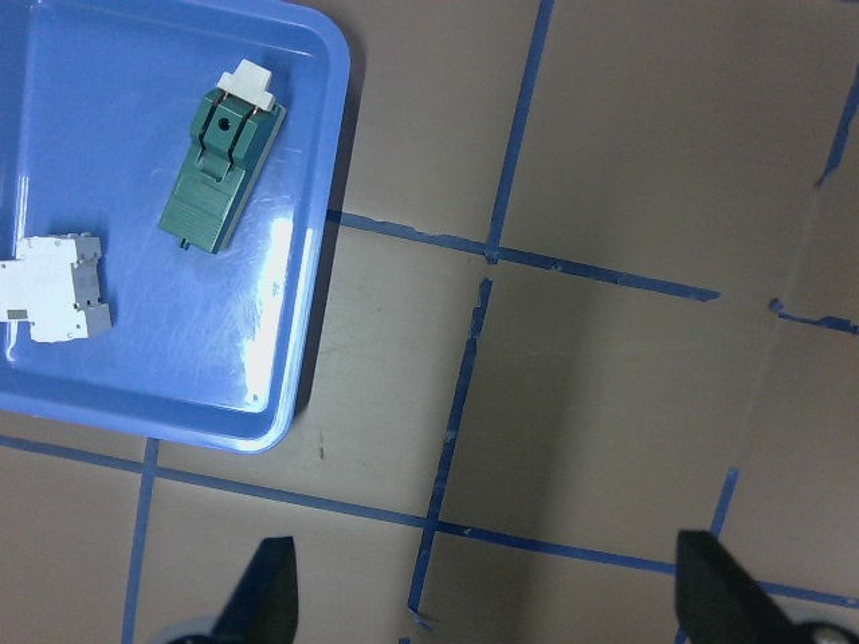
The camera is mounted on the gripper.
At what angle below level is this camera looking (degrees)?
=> 80
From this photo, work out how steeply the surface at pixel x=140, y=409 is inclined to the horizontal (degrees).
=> 66
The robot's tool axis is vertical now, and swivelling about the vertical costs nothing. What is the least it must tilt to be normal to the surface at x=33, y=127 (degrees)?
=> 1
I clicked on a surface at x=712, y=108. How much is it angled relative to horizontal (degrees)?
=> 0
